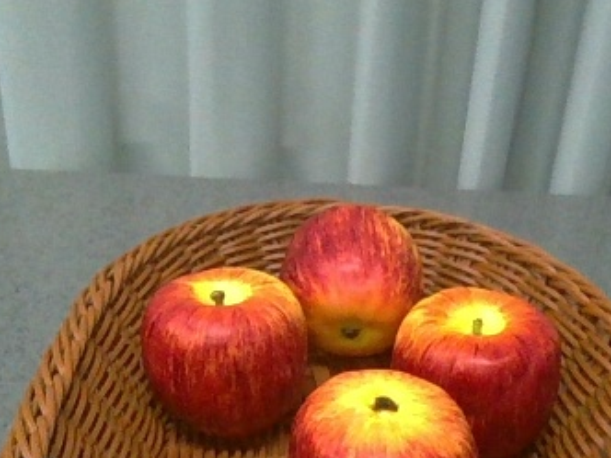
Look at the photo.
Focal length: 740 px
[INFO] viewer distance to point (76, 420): 26 centimeters
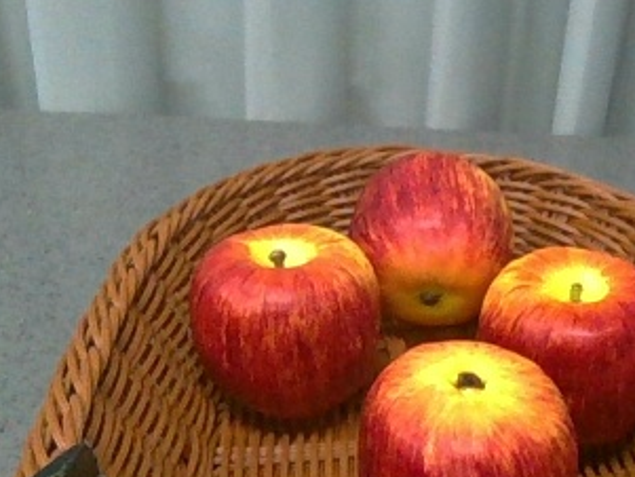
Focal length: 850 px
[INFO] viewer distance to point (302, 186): 41 centimeters
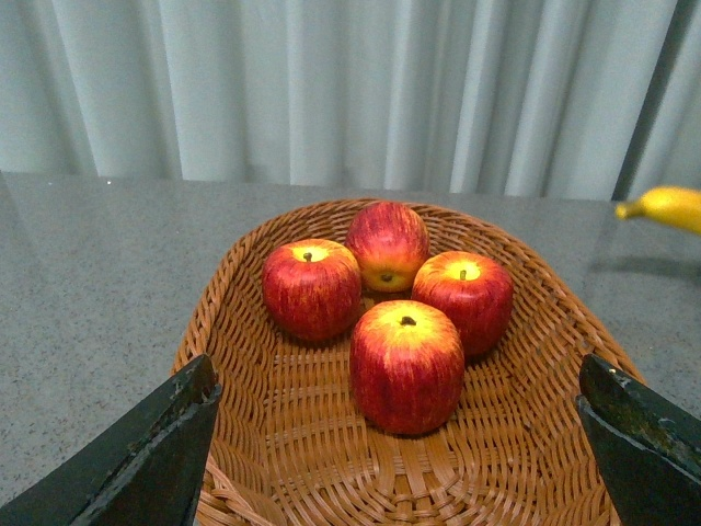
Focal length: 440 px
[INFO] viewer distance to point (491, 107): 60 centimeters
